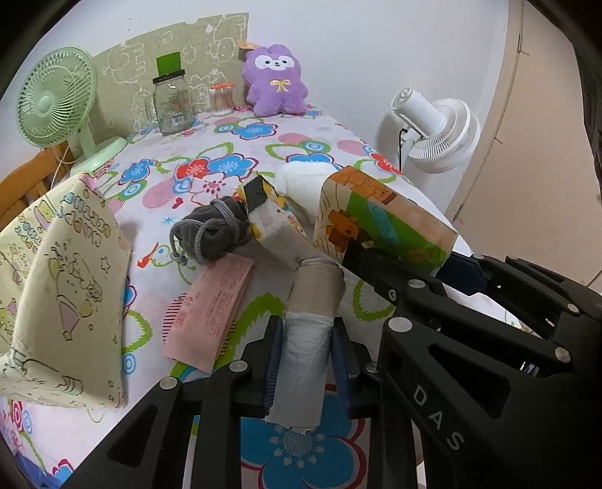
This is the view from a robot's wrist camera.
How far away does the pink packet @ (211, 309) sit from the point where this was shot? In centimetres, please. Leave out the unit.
14.5
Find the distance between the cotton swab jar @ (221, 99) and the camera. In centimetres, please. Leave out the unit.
40.3
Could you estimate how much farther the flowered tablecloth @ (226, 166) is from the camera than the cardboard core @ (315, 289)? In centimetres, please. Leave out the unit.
15.5
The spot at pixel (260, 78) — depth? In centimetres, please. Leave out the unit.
37.1
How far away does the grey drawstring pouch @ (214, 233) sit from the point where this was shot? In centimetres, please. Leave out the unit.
15.7
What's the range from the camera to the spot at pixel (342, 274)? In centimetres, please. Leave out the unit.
13.1
